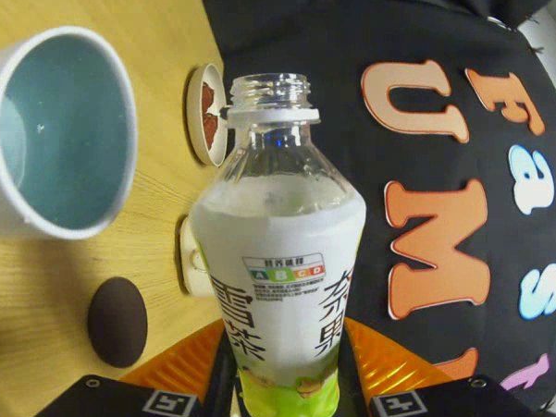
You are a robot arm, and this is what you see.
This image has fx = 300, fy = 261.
(1) What distance separates the spot at 355,347 from the camera (m)? Answer in a sentence.
Solution: The depth is 0.112 m.
(2) Between the capless juice bottle at 282,265 and the spot at 162,335, how far is it (m)? Tell me briefly.
Solution: Roughly 0.250 m.
(3) Which is farther away in this picture, the spot at 323,396 or the capless juice bottle at 282,265? Tell me briefly.
Solution: The spot at 323,396.
(4) which one is more distant the spot at 276,229 or the spot at 162,335
Answer in a sentence.
Solution: The spot at 162,335 sits farther back.
(5) Determine the distance from the spot at 460,73 to the spot at 323,396. Use m. Tell me briefly.
Solution: Best guess: 1.017 m.
(6) Tell me the distance between the camera and the spot at 460,73. Use m. Tell me briefly.
Solution: About 0.739 m.
